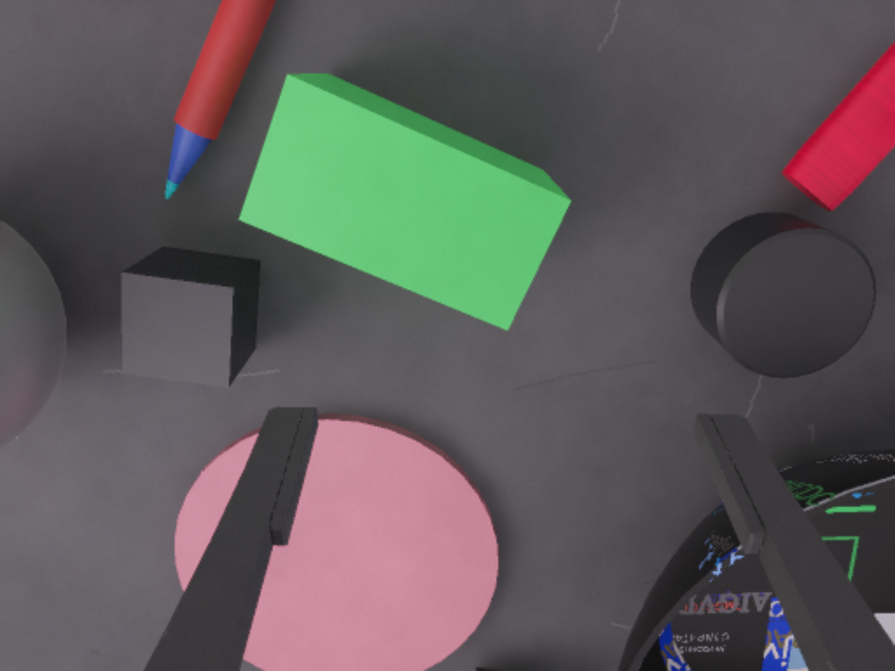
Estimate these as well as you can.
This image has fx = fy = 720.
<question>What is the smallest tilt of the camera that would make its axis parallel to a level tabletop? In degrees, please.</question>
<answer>70</answer>
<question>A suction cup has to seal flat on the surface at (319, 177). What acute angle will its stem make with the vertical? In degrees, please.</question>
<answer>0</answer>
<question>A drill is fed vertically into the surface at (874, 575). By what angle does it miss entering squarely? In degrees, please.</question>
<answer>0</answer>
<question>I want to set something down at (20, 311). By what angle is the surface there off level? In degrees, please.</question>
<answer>79</answer>
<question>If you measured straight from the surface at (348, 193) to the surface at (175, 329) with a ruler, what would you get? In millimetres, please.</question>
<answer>60</answer>
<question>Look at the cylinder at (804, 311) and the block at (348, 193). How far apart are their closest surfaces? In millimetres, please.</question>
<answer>46</answer>
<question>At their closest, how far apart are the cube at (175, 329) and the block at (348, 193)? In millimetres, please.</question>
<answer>21</answer>
